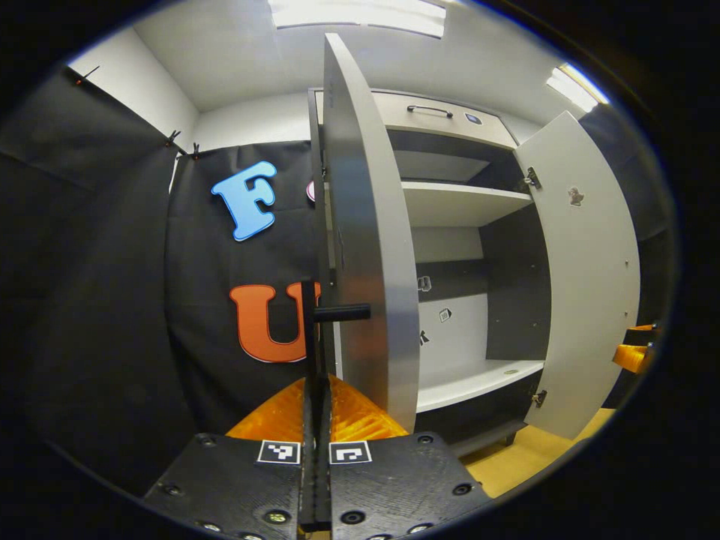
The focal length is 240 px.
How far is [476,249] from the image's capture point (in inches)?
28.10

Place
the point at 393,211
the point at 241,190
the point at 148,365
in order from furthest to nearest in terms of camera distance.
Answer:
the point at 241,190, the point at 148,365, the point at 393,211

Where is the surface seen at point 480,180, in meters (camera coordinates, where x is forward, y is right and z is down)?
(0.628, 0.381, -0.309)

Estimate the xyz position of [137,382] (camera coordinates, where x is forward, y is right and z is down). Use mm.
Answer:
(342, -550, 331)

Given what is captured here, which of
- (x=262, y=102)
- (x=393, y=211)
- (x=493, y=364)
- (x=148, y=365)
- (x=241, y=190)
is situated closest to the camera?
(x=393, y=211)

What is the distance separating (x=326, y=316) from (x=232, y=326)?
677 millimetres

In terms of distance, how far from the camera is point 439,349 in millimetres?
684

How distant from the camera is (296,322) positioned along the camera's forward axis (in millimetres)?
726

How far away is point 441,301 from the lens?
691 millimetres

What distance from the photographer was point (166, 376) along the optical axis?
456 mm

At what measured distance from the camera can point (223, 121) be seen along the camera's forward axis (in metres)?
1.16

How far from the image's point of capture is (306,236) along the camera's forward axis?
2.565 ft

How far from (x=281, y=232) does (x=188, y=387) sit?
2.288 feet

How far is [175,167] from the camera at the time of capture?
2.172ft

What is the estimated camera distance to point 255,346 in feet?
2.21

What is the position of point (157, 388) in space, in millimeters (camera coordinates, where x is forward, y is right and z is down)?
(404, -542, 381)

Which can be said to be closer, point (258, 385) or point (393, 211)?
point (393, 211)

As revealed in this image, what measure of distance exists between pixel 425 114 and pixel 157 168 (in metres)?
0.83

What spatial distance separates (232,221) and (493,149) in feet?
2.76

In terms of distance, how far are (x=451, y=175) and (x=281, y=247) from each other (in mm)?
601

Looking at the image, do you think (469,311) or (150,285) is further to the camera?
(469,311)

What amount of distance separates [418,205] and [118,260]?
0.74 meters

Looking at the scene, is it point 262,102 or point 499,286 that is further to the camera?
point 262,102
